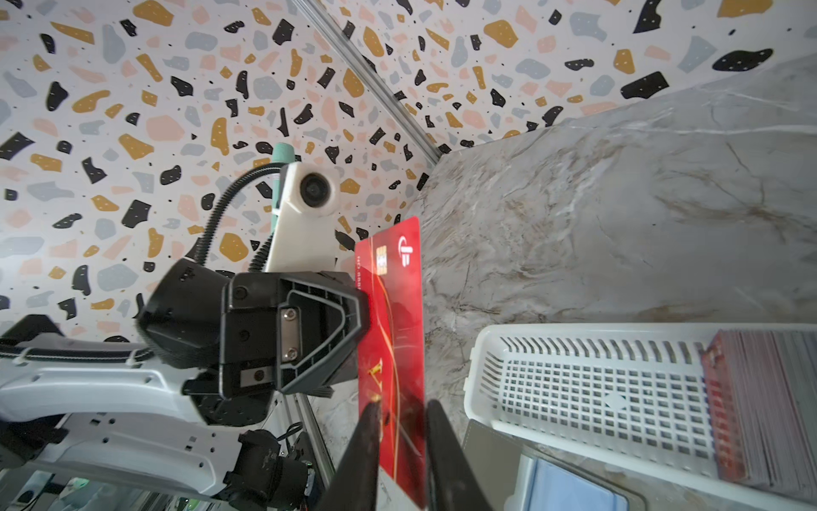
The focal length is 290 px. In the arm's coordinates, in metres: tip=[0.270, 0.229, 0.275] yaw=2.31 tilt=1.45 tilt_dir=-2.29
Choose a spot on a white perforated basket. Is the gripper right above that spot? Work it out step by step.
White perforated basket: at (600, 391)
Where the gripper would land: (405, 418)
Gap right in the image ≈ 0.030 m
Gap up in the image ≈ 0.106 m
Image right, in the arm's axes = (cos(yaw), sin(yaw)) = (cos(2.31), sin(2.31)) = (-0.674, 0.739)
Image up, in the arm's axes = (-sin(yaw), cos(yaw)) = (-0.739, -0.674)
Move = gap right * image right + gap up * image up = 0.030 * (-0.674, 0.739) + 0.106 * (-0.739, -0.674) = (-0.099, -0.049) m
Goal = tip + move = (0.270, 0.229) + (-0.099, -0.049) = (0.171, 0.180) m
Length of the move = sqrt((-0.099)^2 + (-0.049)^2) = 0.110 m
Lined up (within 0.02 m)? 0.110 >= 0.02, so no
